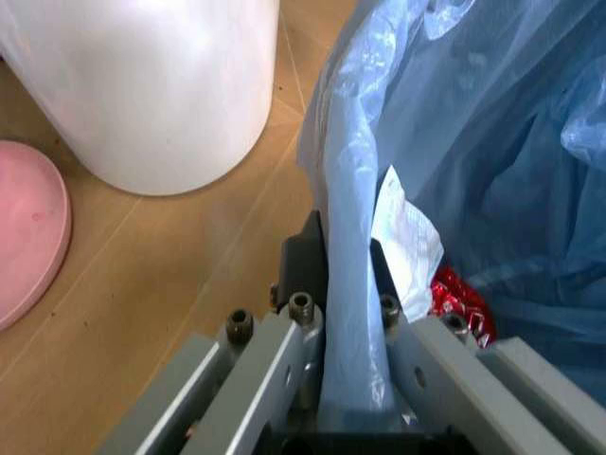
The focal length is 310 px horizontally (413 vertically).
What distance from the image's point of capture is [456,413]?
2.68 inches

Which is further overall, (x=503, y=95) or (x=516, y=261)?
(x=516, y=261)

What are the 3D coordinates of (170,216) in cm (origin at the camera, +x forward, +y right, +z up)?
(44.6, -18.9, 1.3)

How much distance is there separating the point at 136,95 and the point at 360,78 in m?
0.291

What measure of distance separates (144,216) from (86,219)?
0.253 ft

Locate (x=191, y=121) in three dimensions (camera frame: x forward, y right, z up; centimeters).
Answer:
(36.6, -13.0, 9.6)

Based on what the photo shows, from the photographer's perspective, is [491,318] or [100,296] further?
[100,296]

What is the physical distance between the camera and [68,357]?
0.369 m

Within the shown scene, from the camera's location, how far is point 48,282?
385 millimetres

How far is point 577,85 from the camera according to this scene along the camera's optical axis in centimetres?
15.7

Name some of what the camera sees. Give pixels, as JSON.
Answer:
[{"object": "white paper", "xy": [407, 242]}, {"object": "red wrapper", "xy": [461, 305]}]

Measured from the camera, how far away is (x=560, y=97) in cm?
16.4

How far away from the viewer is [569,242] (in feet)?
0.609

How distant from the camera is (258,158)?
1.629 feet

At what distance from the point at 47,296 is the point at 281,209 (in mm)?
318

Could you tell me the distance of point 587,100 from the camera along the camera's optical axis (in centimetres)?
15.8

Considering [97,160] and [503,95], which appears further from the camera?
[97,160]

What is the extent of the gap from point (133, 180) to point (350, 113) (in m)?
0.404
